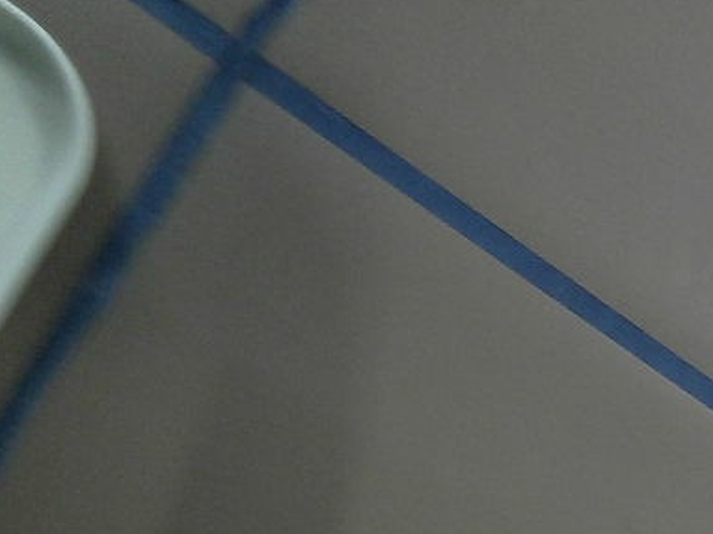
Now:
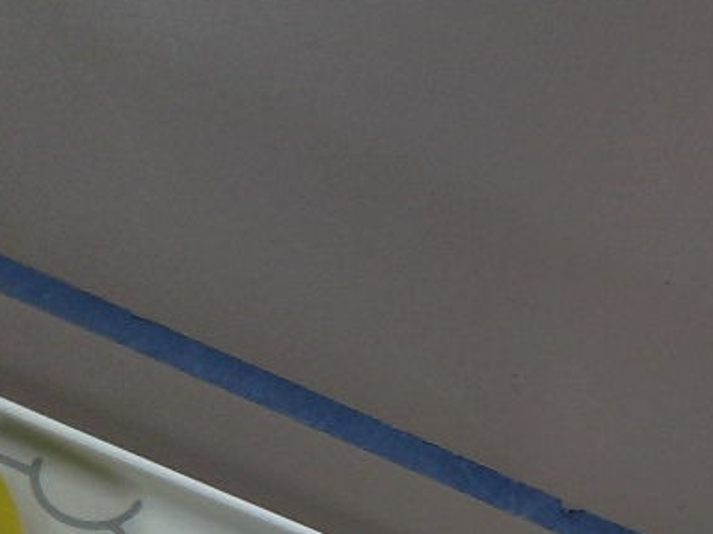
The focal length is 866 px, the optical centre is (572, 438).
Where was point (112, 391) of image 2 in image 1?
out of view
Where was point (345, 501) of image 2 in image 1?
out of view
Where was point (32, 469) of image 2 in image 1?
out of view
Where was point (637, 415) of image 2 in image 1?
out of view
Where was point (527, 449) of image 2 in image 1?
out of view
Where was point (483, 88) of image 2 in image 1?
out of view
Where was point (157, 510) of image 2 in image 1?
out of view
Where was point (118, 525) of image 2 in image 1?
out of view
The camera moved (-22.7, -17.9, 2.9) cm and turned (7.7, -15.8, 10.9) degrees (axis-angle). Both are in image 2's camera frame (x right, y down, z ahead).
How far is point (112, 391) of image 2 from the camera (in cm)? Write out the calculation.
In image 1: out of view, so can't triangulate
Depth: about 24.6 cm
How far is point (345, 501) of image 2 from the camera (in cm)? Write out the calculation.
In image 1: out of view, so can't triangulate
Depth: about 25.1 cm
